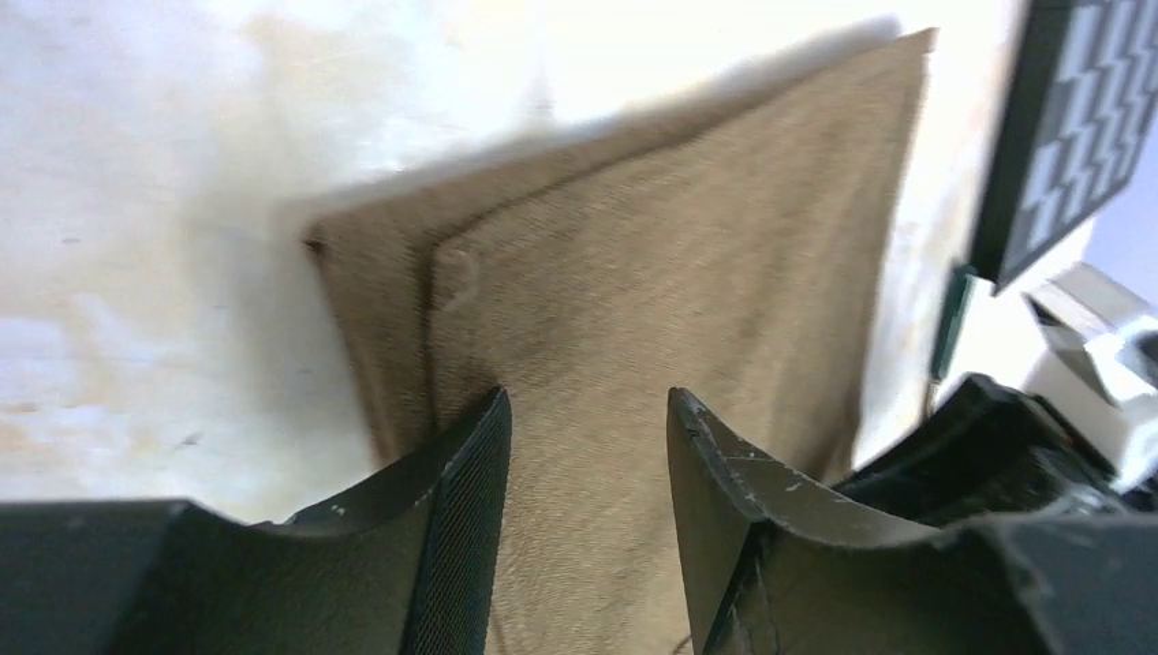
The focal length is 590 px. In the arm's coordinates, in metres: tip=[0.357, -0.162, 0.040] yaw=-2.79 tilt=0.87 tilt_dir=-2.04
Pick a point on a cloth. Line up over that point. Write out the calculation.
Cloth: pixel (624, 266)
Going straight down, the gripper lands at: (555, 387)
Error right in the picture ≈ 0.022 m
Error up in the picture ≈ 0.030 m
Picture right, in the arm's axes = (cos(yaw), sin(yaw)) = (cos(-2.79), sin(-2.79)) = (-0.939, -0.344)
Picture up, in the arm's axes = (-sin(yaw), cos(yaw)) = (0.344, -0.939)
Move = error right × picture right + error up × picture up = 0.022 × (-0.939, -0.344) + 0.030 × (0.344, -0.939) = (-0.010, -0.036) m
Target = tip + move = (0.357, -0.162) + (-0.010, -0.036) = (0.347, -0.198) m
Distance to move = √((-0.010)² + (-0.036)²) = 0.037 m
Lined up already (within 0.02 m)? 0.037 ≥ 0.02, so no
